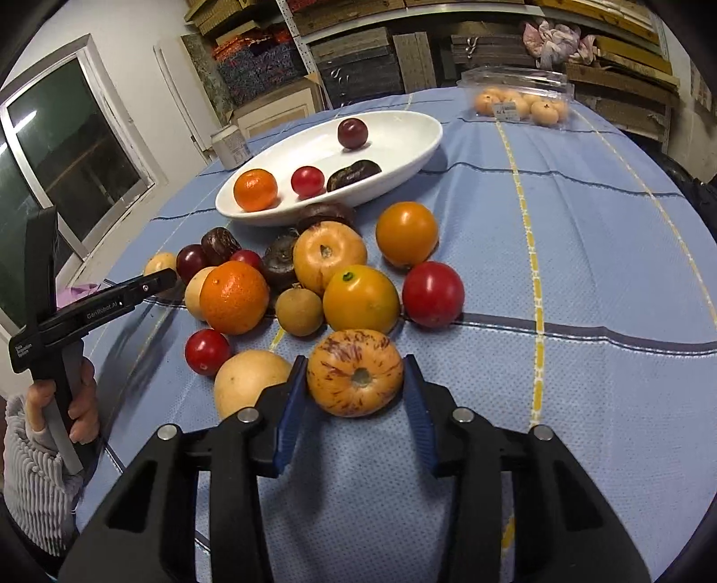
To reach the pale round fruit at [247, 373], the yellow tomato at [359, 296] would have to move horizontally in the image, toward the left.
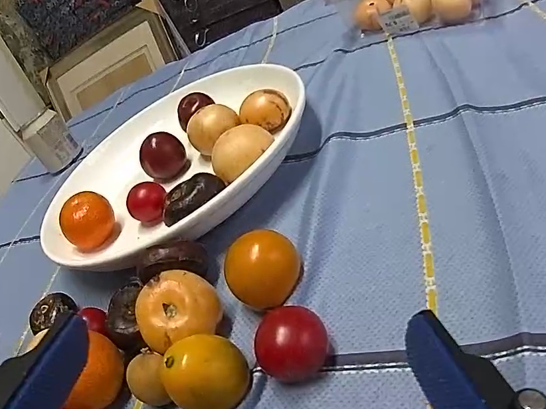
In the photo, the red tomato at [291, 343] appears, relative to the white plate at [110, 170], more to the right.
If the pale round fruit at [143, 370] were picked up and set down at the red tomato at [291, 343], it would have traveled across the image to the right.
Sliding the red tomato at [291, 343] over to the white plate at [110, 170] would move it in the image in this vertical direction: up.
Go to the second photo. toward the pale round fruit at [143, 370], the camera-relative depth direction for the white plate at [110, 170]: closer
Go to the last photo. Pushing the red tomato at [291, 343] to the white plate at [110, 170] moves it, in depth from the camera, farther
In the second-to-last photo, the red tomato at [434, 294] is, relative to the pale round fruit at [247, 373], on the right.
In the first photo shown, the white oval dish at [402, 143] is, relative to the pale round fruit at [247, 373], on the right.
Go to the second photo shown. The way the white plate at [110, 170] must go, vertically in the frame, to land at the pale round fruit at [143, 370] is down.
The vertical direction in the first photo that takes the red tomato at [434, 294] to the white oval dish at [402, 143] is up.
